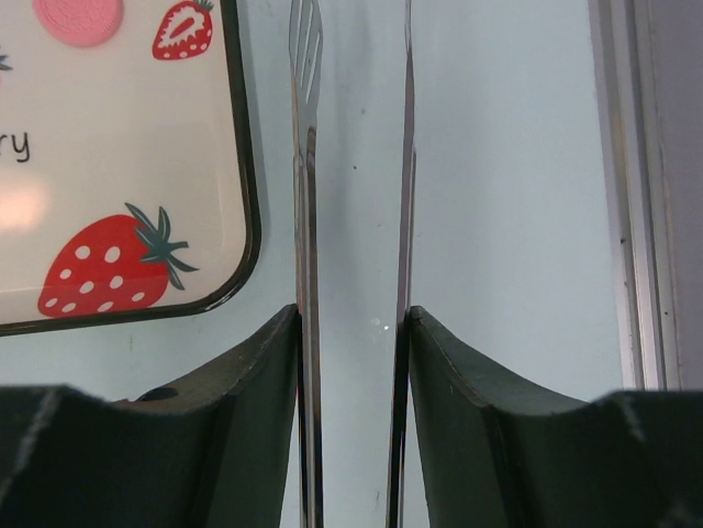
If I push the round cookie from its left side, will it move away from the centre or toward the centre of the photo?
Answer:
toward the centre
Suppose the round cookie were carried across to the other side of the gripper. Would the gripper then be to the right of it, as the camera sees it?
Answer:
no
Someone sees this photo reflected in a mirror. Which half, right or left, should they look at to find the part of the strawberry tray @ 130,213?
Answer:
right
